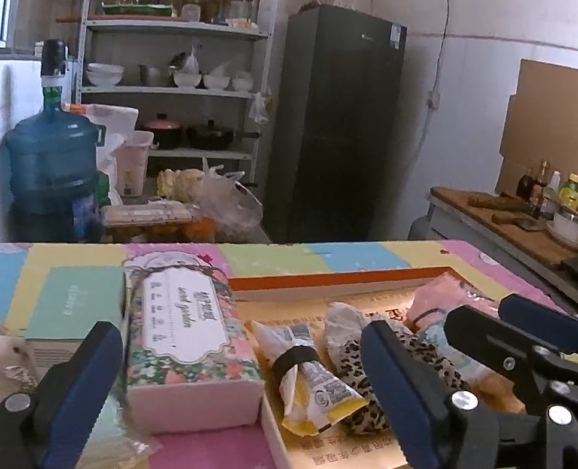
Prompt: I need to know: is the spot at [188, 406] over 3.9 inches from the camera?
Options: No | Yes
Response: Yes

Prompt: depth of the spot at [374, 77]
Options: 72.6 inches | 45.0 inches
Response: 72.6 inches

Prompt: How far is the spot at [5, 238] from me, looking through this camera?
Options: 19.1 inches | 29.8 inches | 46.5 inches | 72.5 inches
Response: 29.8 inches

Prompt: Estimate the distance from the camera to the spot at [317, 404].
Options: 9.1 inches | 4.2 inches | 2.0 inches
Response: 9.1 inches

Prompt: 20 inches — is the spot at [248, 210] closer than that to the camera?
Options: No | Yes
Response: No

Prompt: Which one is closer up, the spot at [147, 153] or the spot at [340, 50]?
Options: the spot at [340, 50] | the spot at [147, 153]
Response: the spot at [147, 153]

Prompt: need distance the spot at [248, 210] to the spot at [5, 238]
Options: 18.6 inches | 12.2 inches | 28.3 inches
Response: 28.3 inches

